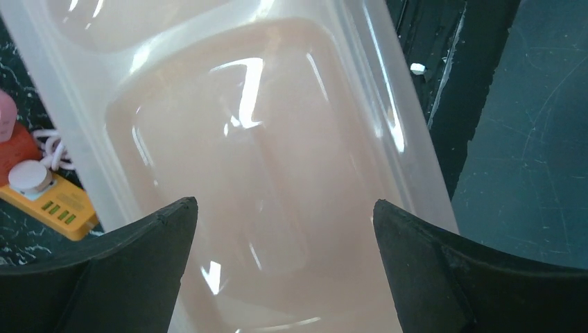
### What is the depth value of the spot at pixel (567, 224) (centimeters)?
Maybe 36.5 cm.

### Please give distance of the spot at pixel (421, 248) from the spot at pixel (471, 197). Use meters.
Approximately 0.327 m.

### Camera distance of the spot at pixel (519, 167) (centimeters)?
Roughly 35.7 cm.

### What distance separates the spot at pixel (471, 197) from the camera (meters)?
Its depth is about 0.366 m.

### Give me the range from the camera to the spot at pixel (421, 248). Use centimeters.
Its depth is about 9.5 cm.

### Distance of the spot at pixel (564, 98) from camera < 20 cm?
No

